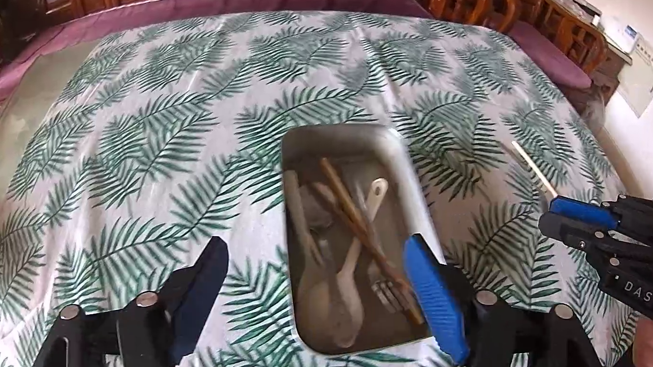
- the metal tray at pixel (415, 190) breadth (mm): 132
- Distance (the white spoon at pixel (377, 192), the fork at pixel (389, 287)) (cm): 9.9
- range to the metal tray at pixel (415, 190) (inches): 10.0
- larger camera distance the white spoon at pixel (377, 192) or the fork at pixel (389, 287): white spoon
